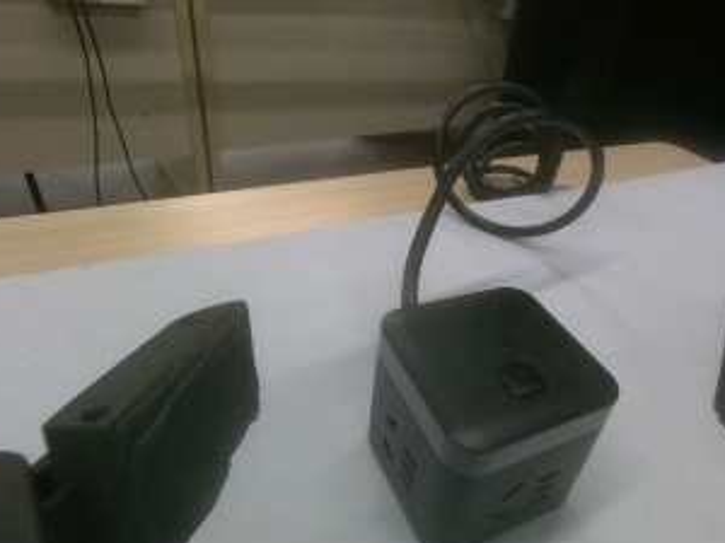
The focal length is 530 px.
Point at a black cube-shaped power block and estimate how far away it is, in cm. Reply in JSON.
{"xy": [494, 401], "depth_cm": 14.6}
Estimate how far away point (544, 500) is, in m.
0.17
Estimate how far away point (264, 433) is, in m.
0.19
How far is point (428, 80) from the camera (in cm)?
153.1
